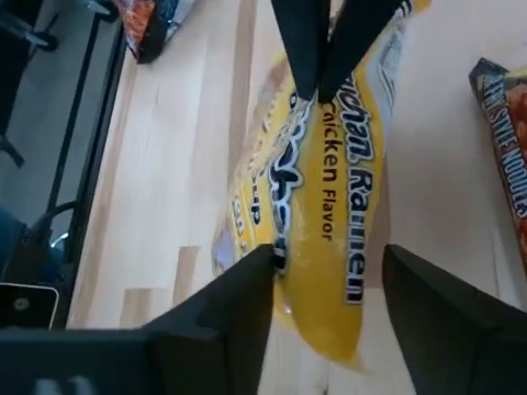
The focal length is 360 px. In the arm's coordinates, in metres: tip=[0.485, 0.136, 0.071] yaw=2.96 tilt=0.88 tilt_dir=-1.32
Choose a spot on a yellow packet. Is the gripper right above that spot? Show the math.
Yellow packet: pixel (305, 190)
Going straight down, the gripper lands at: (330, 261)
Gap right in the picture ≈ 0.000 m
Gap up in the picture ≈ 0.017 m
Picture right, in the arm's axes = (cos(yaw), sin(yaw)) = (cos(2.96), sin(2.96)) = (-0.984, 0.181)
Picture up, in the arm's axes = (-sin(yaw), cos(yaw)) = (-0.181, -0.984)
Move = gap right * picture right + gap up * picture up = 0.000 * (-0.984, 0.181) + 0.017 * (-0.181, -0.984) = (-0.003, -0.017) m
Target = tip + move = (0.485, 0.136) + (-0.003, -0.017) = (0.482, 0.119) m
Distance to move = sqrt((-0.003)^2 + (-0.017)^2) = 0.017 m
Lined up (within 0.02 m)? 0.017 < 0.02, so yes
